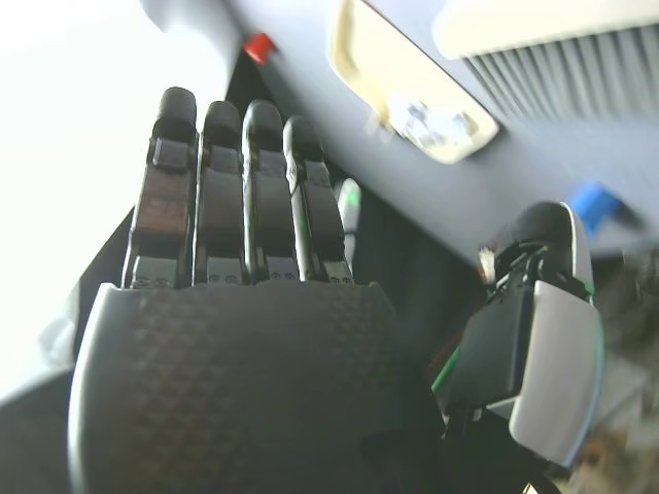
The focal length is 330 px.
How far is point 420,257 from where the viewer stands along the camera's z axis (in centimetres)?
75.7

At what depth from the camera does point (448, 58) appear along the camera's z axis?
0.878 ft

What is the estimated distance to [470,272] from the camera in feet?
2.563

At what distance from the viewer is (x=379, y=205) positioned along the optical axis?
75.0cm
